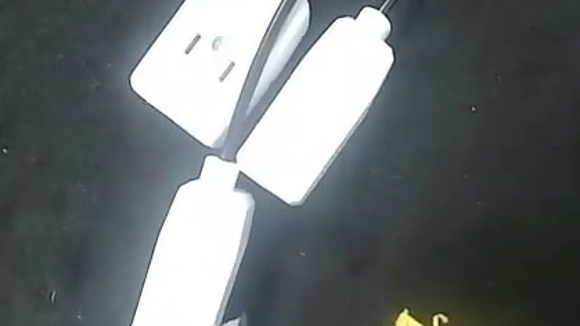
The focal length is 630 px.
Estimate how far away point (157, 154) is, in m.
0.19
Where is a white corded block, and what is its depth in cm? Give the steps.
Pixel: (331, 90)
Edges: (264, 187), (383, 16)
Span in the image = sqrt((383 - 264)^2 + (187 - 16)^2) = 208 px
Real span: about 5.3 cm
Distance from the camera = focal length * real span / span in the image = 630 * 5.3 / 208 = 16.1 cm
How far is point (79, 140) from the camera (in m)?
0.19
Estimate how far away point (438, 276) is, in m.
0.18
